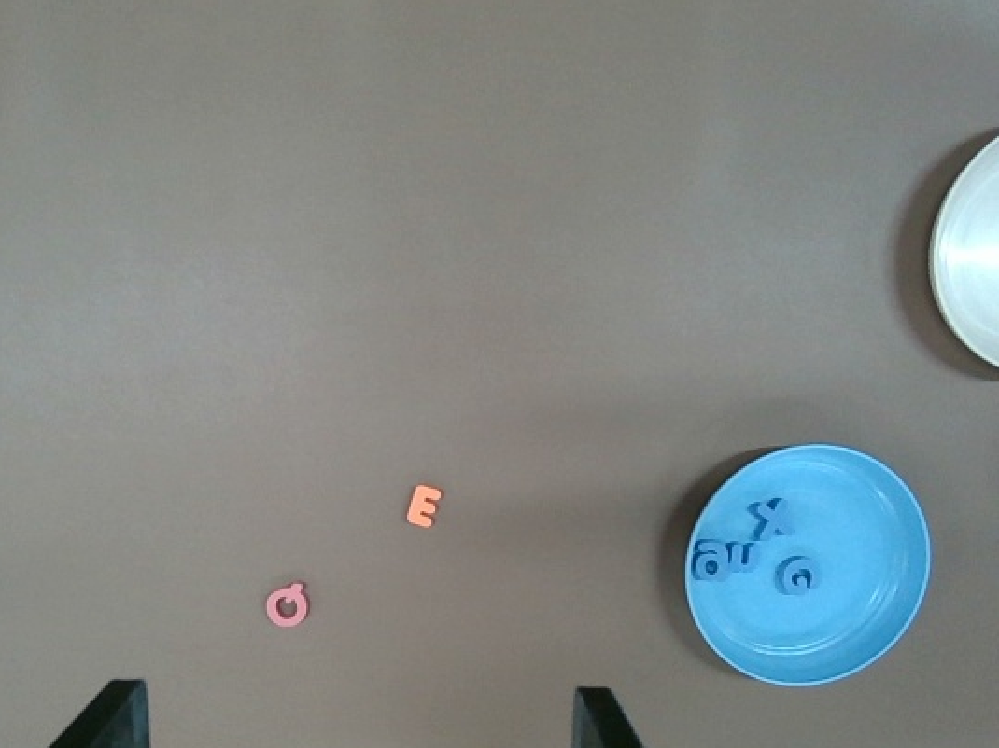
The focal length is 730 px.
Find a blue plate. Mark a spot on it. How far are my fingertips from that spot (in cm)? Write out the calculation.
Where the fingertips would meet: pixel (361, 721), depth ≈ 16.4 cm
Blue plate: pixel (809, 553), depth ≈ 59.1 cm
Forward = object depth − fingertip depth = 59.1 − 16.4 = 42.7 cm
Right of the fingertips ≈ 34.1 cm
Down from the fingertips ≈ 2.4 cm
Distance = √(forward² + right² + down²) = √(42.7² + 34.1² + 2.4²) = 54.7 cm
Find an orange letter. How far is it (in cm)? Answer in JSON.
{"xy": [421, 515], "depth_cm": 58.2}
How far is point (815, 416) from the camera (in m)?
0.58
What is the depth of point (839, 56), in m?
0.55
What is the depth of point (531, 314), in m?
0.57
